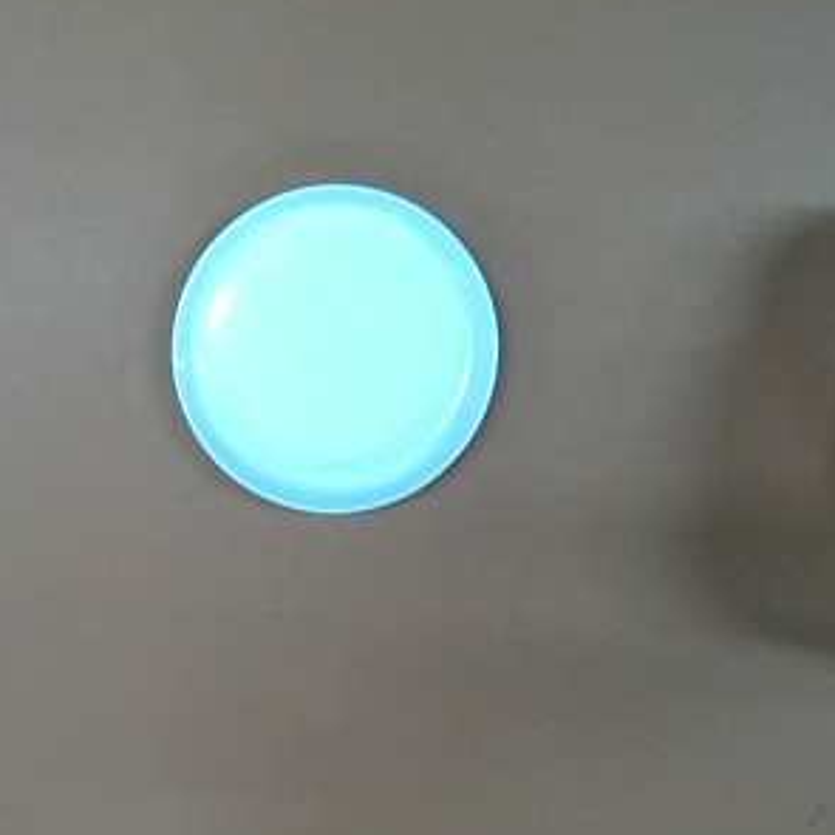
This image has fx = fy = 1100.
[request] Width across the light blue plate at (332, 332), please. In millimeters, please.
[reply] about 185 mm
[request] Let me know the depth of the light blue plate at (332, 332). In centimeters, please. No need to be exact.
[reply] about 63 cm
